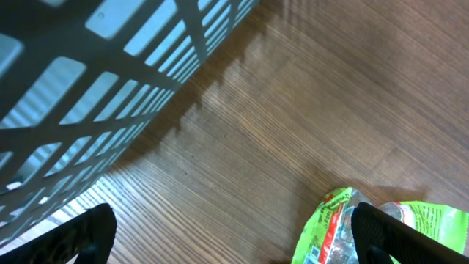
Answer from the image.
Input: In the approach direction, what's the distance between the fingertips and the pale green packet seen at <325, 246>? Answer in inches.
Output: 4.1 in
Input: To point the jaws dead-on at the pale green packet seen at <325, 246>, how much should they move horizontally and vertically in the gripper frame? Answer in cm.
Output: right by 9.8 cm and down by 15.0 cm
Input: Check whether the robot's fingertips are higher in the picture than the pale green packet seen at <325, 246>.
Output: yes
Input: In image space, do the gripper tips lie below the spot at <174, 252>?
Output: no
